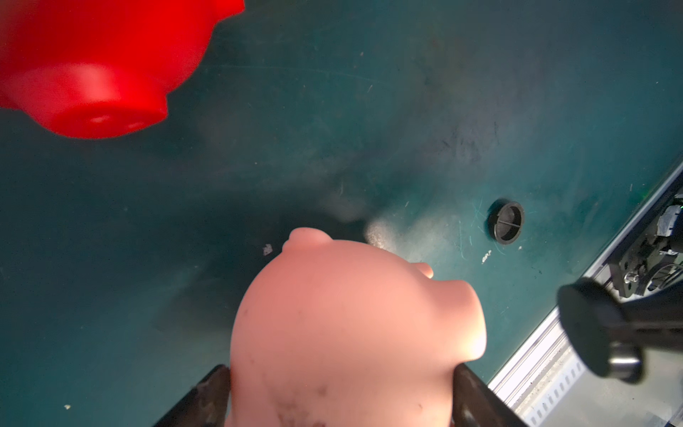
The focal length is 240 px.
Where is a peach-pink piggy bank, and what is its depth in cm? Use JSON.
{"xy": [354, 335], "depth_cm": 8.1}
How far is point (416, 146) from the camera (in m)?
0.165
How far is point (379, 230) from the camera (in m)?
0.169
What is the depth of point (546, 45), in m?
0.185
